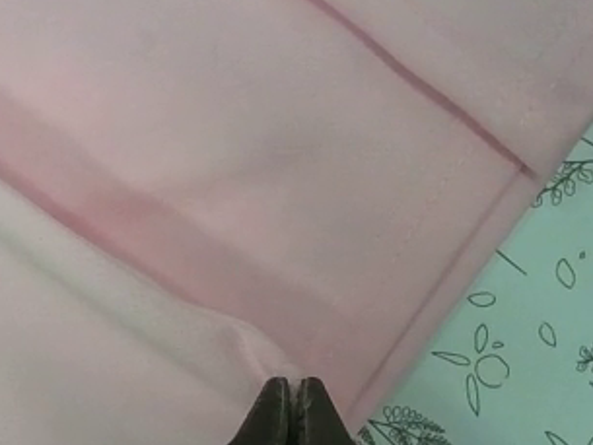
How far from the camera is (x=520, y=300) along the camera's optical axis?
18.3cm

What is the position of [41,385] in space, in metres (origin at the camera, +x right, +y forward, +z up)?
(-0.066, 0.194, -0.042)

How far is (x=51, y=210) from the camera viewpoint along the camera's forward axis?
194 millimetres

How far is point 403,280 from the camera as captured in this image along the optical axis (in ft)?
0.607

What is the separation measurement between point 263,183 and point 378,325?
1.75 inches

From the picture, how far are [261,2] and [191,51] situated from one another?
21mm

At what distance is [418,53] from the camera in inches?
7.29

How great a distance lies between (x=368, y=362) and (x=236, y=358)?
0.032 metres

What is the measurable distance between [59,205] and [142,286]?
3.0 cm

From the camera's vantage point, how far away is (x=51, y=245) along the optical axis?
0.191m

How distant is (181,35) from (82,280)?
65 millimetres

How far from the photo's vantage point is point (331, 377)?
186 mm

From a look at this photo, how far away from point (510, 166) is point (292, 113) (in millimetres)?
54

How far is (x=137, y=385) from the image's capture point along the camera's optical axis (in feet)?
0.624

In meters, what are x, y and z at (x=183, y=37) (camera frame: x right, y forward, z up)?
(-0.027, 0.191, 0.045)

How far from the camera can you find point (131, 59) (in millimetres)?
193

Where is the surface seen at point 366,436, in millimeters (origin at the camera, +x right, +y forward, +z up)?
(17, 186, -53)

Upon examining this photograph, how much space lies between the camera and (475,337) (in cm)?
18.4
